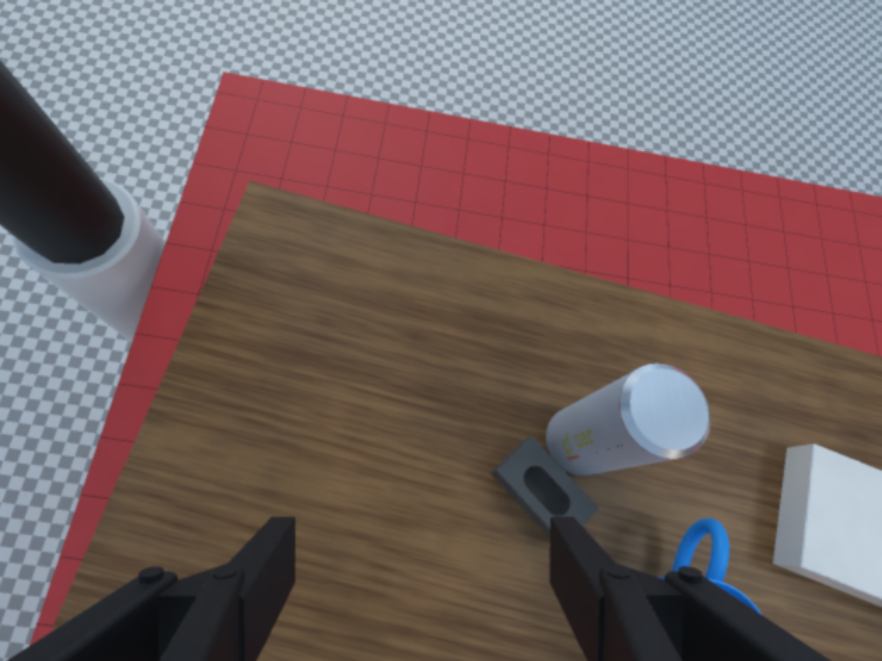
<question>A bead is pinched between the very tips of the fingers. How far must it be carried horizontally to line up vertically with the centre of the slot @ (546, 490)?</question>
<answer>11 centimeters</answer>
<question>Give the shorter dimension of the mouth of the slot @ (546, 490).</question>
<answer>2 centimeters</answer>
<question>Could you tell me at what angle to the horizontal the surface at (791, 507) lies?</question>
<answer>90°</answer>
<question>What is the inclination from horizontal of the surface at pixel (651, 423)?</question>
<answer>0°</answer>
